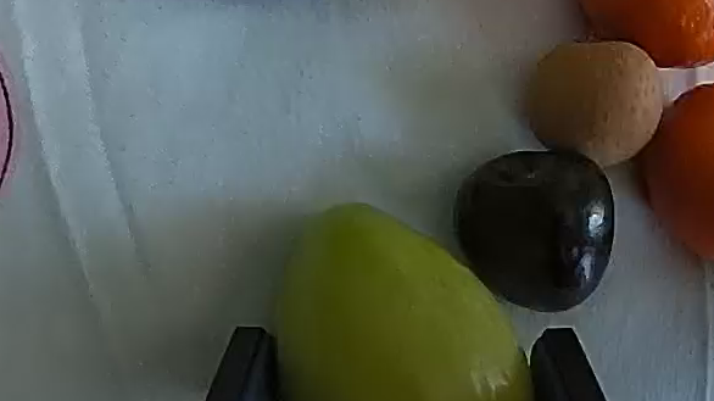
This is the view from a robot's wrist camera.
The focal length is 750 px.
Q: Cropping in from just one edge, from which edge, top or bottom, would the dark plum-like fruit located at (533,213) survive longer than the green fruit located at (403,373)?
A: Bottom.
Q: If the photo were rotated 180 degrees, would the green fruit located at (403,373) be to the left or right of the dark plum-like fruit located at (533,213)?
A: Right.
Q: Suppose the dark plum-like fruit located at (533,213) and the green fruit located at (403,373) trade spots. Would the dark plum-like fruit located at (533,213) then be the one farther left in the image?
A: Yes.
